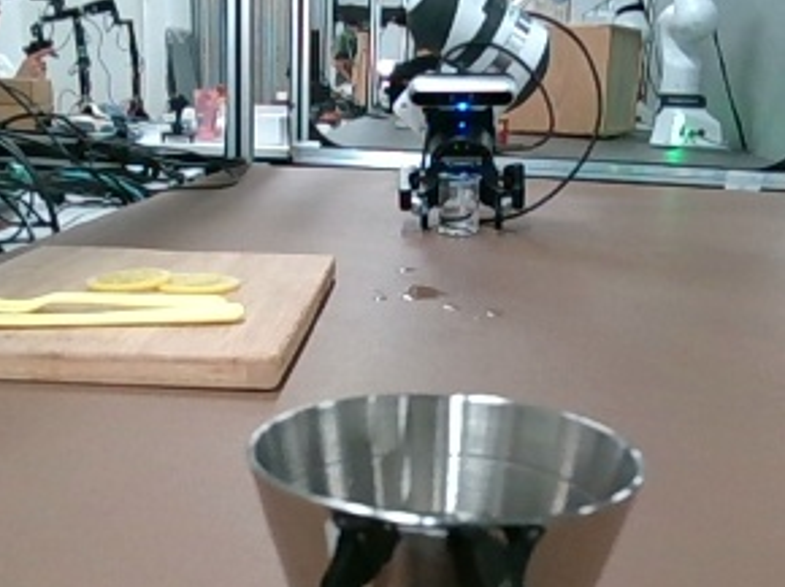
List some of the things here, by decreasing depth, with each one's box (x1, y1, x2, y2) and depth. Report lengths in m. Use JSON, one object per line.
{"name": "small clear glass", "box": [436, 170, 482, 238], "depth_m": 1.165}
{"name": "yellow lemon slice", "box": [89, 268, 171, 292], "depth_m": 0.692}

